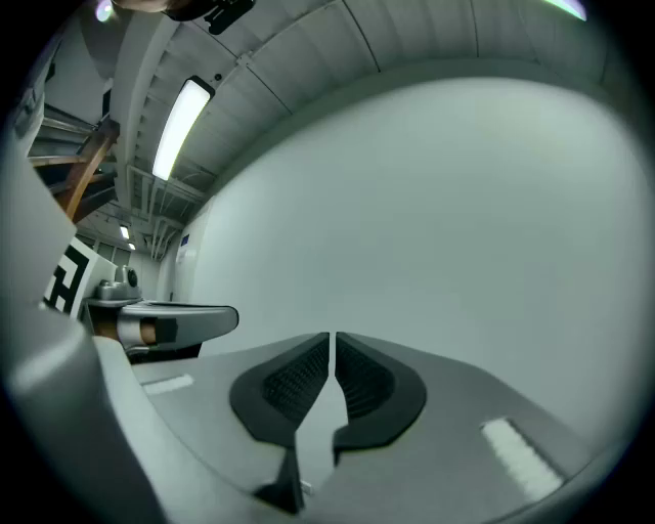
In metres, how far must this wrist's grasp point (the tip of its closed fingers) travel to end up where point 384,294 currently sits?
0.238

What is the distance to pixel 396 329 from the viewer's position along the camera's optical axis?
11.05 inches

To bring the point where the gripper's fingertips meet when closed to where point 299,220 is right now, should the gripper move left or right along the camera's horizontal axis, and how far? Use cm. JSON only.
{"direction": "left", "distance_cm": 9.6}

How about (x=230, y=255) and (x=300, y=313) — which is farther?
(x=230, y=255)

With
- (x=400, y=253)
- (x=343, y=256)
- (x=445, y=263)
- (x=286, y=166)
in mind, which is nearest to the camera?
(x=445, y=263)

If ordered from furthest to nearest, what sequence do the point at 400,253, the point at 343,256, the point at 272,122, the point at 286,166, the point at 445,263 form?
the point at 272,122 > the point at 286,166 > the point at 343,256 > the point at 400,253 > the point at 445,263

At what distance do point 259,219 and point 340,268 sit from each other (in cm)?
45.8

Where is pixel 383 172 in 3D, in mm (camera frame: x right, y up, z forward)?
(143, 234, 381)

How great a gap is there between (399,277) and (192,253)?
1650 millimetres

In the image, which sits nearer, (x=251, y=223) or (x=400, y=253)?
(x=400, y=253)

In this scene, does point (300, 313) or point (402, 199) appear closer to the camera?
point (402, 199)

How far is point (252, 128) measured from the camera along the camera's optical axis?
3.278ft

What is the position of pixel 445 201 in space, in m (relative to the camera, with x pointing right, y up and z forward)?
(0.255, 0.126, 0.286)

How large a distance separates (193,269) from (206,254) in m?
0.302

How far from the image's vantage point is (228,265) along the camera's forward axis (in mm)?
686

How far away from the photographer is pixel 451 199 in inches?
11.02

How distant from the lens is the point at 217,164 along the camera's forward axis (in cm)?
130.0

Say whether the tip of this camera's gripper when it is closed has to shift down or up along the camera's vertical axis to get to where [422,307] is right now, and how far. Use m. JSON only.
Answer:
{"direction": "down", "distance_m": 0.044}

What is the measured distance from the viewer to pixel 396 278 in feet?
1.005

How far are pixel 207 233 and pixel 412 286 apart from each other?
1.357 m

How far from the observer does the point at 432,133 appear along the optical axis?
330 millimetres

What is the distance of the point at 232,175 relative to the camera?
40.89 inches

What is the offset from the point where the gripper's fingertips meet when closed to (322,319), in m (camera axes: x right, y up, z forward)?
(-0.013, -0.101, 0.259)

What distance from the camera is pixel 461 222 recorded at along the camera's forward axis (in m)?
0.262

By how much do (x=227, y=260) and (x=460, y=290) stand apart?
0.902 meters

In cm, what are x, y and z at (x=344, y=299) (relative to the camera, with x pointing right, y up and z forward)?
(3.1, -9.8, 35.2)

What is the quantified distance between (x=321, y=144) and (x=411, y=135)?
13.67 inches
